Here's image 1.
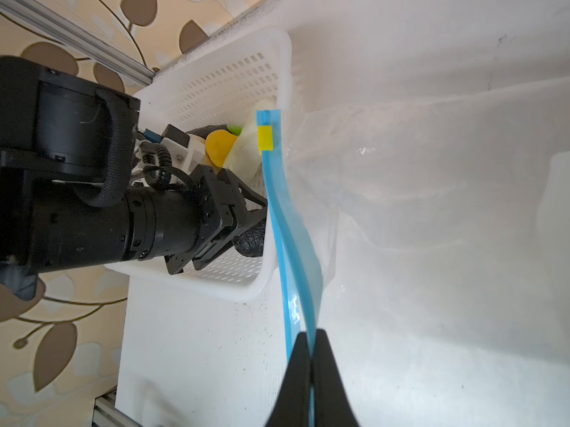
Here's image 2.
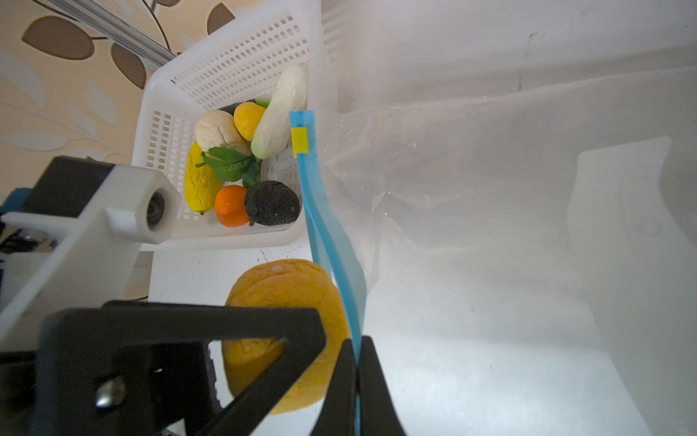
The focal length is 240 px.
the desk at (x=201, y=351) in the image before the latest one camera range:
40 cm
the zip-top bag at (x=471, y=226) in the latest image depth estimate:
25 cm
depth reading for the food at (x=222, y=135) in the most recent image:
36 cm
